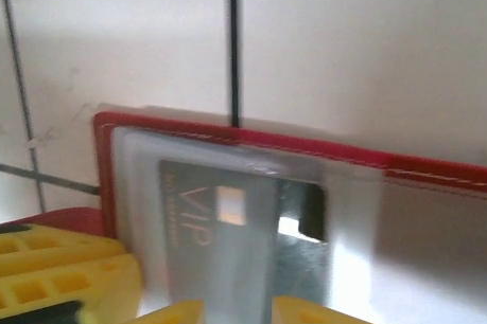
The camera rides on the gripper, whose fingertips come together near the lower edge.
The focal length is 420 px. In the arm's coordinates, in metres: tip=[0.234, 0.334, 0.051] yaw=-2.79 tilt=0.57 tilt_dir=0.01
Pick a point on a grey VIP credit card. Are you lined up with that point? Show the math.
Grey VIP credit card: at (207, 257)
Going straight down, the gripper lands at: (292, 261)
Error right in the picture ~ -0.027 m
Error up in the picture ~ -0.005 m
Picture right, in the arm's axes = (cos(yaw), sin(yaw)) = (cos(-2.79), sin(-2.79)) = (-0.939, -0.344)
Picture up, in the arm's axes = (-sin(yaw), cos(yaw)) = (0.344, -0.939)
Move = error right * picture right + error up * picture up = -0.027 * (-0.939, -0.344) + (-0.005) * (0.344, -0.939) = (0.024, 0.014) m
Target = tip + move = (0.234, 0.334) + (0.024, 0.014) = (0.258, 0.348) m
Distance to move = sqrt(0.024**2 + 0.014**2) = 0.028 m
Lined up (within 0.02 m)? 0.028 >= 0.02, so no
